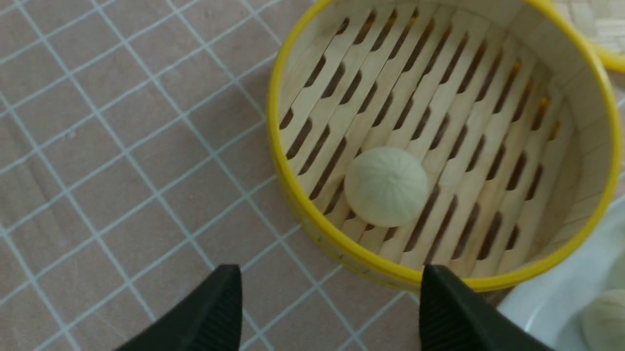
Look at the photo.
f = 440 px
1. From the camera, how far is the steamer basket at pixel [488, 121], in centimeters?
31.8 cm
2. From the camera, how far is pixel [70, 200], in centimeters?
31.1 cm
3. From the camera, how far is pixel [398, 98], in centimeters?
32.0 cm
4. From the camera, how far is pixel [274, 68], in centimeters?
27.2 cm
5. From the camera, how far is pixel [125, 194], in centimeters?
31.4 cm
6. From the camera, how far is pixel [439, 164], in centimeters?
30.5 cm
